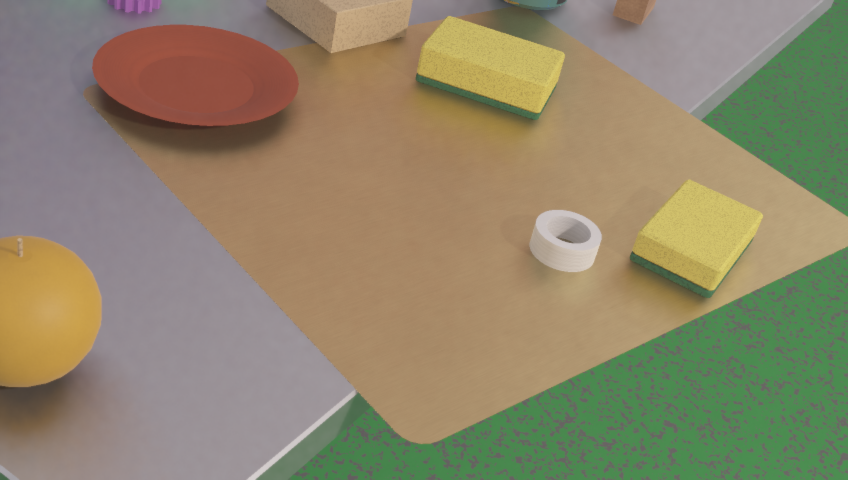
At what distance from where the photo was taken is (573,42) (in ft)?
3.567

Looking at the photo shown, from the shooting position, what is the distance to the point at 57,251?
0.592 metres

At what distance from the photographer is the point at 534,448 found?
1.976 m

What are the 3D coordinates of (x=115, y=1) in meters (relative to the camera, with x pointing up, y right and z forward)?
(0.204, -0.264, 0.967)

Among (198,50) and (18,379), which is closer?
(18,379)

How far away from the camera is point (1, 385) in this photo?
0.586 meters

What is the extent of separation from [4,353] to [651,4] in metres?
0.806

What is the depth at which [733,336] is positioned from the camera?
92.17 inches

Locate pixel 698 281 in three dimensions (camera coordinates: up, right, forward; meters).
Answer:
(-0.029, 0.191, 0.786)

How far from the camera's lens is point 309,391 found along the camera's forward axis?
2.115 ft

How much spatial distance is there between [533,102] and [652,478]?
1199 millimetres

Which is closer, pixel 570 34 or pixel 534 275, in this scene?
pixel 534 275

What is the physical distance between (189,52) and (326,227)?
242 millimetres

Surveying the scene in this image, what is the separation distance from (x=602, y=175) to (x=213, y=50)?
13.08 inches

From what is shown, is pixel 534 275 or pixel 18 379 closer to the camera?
pixel 18 379

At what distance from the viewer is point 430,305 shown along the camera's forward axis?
72.6 centimetres

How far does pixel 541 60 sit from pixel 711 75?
21.5 centimetres

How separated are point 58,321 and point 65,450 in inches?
2.63

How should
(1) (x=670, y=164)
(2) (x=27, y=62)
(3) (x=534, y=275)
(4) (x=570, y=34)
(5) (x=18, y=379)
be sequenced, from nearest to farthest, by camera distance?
(5) (x=18, y=379) → (3) (x=534, y=275) → (2) (x=27, y=62) → (1) (x=670, y=164) → (4) (x=570, y=34)

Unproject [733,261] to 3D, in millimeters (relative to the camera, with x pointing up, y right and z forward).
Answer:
(-15, 221, 809)

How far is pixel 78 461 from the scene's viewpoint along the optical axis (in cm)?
57.4

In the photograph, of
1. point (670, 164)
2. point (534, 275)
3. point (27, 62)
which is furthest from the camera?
point (670, 164)

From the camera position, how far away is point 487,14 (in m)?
1.103
